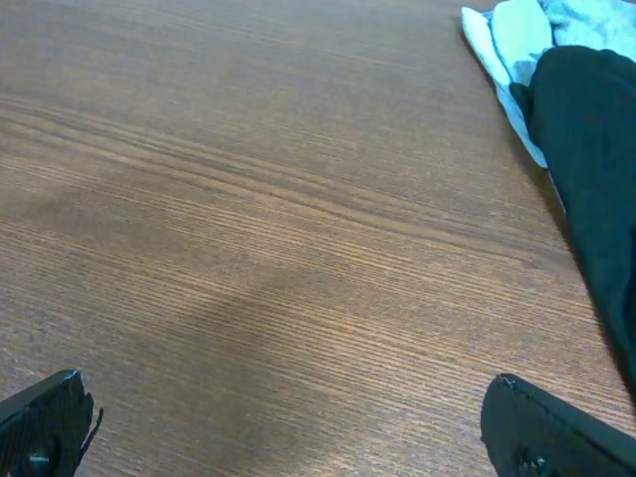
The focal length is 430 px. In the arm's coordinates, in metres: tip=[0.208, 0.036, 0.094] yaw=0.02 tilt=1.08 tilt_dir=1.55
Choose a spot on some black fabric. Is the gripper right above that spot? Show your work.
Black fabric: at (620, 125)
Where the gripper would land: (267, 471)
Gap right in the picture ≈ 0.226 m
Gap up in the picture ≈ 0.201 m
Picture right, in the arm's axes = (cos(yaw), sin(yaw)) = (cos(0.02), sin(0.02)) = (1.000, 0.020)
Picture up, in the arm's axes = (-sin(yaw), cos(yaw)) = (-0.020, 1.000)
Move = gap right × picture right + gap up × picture up = 0.226 × (1.000, 0.020) + 0.201 × (-0.020, 1.000) = (0.222, 0.206) m
Target = tip + move = (0.208, 0.036) + (0.222, 0.206) = (0.430, 0.242) m
Distance to move = √(0.222² + 0.206²) = 0.303 m
Lined up (within 0.02 m)? 0.303 ≥ 0.02, so no
